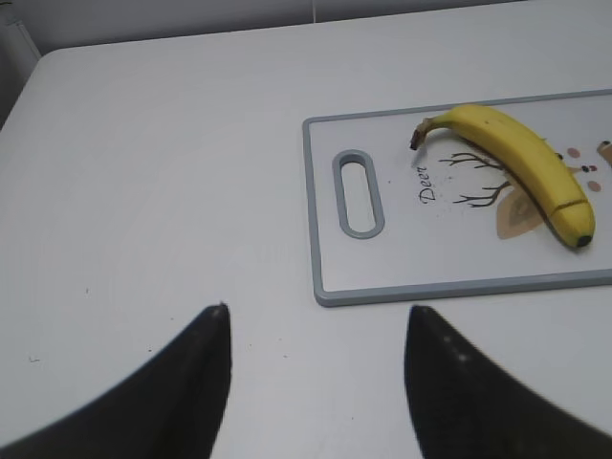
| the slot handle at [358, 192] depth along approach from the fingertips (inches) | 13 |
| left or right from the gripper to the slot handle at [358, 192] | right |
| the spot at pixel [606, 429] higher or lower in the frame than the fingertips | lower |
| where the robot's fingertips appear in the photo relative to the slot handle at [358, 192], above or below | below |
